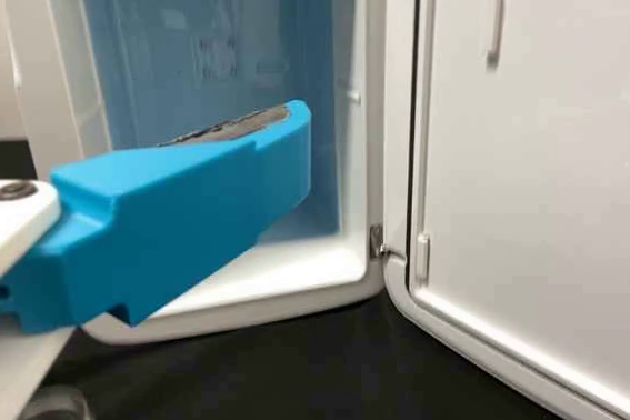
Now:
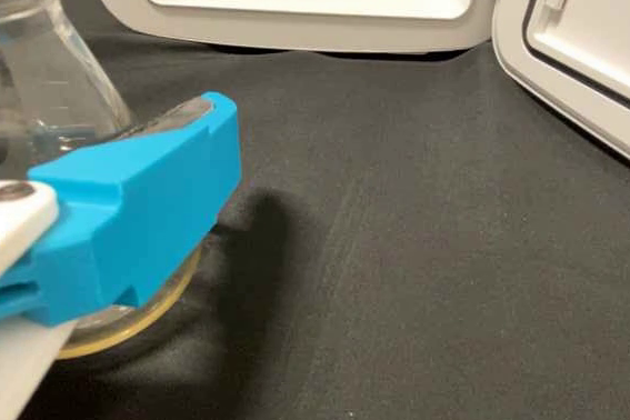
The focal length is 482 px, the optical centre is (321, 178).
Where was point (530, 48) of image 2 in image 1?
[416, 302]
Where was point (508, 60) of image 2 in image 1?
[403, 307]
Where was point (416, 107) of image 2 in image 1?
[348, 365]
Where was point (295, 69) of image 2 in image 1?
[247, 347]
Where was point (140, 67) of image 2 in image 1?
[118, 379]
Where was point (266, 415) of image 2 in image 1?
out of view
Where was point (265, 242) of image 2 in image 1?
out of view
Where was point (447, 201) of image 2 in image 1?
out of view
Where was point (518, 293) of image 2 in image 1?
out of view
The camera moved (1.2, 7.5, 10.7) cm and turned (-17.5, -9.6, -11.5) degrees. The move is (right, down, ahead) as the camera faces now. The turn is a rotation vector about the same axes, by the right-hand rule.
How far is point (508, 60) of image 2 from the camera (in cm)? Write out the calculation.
Same point in image 1: (403, 307)
Lens distortion: small
With the camera's turn undone = (403, 307) rotated by (17.5, 9.6, 11.5) degrees = (471, 181)
Shift in y = 181 - 60 = 121 px
Pixels from centre = 181 - 178 = 3 px
Depth = (focal length · move down - pixels from centre · move ahead) / shift = (482 · 7.5 - 3 · 10.7) / 121 = (3615 - 32.1) / 121 = 3582.9 / 121 = 29.6 cm
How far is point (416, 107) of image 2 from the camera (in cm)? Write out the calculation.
Same point in image 1: (348, 365)
Lens distortion: small
With the camera's turn undone = (348, 365) rotated by (17.5, 9.6, 11.5) degrees = (404, 221)
Shift in y = 221 - 107 = 114 px
Pixels from centre = 221 - 178 = 43 px
Depth = (focal length · move down - pixels from centre · move ahead) / shift = (482 · 7.5 - 43 · 10.7) / 114 = (3615 - 460.1) / 114 = 3154.9 / 114 = 27.7 cm
